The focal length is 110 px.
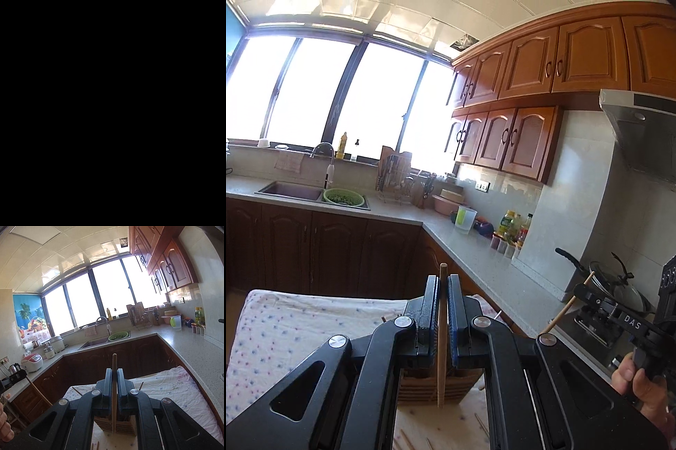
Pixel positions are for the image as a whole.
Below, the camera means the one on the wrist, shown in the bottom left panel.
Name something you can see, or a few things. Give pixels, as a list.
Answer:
- fork [94,387]

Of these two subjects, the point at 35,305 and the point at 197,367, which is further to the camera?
the point at 35,305

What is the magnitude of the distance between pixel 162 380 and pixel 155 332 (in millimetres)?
870

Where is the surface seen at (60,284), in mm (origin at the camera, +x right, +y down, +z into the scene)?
(-1178, -1244, 1978)

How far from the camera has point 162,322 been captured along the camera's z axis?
1.603m

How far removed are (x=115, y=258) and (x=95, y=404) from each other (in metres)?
2.305

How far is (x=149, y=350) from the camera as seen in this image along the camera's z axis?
131.2 centimetres

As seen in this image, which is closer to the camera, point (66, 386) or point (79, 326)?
point (66, 386)

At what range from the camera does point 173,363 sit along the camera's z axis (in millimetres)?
779

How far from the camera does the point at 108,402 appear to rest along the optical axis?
0.066 m

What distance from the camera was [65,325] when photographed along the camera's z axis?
224.2 cm

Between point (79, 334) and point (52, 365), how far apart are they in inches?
35.12

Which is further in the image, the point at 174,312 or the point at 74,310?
the point at 74,310

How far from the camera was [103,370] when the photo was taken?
1.502 meters

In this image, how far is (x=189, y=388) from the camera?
1.185 feet

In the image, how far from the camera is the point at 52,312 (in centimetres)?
221.3

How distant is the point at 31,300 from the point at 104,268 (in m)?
1.709

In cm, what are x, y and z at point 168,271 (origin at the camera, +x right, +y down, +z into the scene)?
(57.5, -69.1, 82.2)
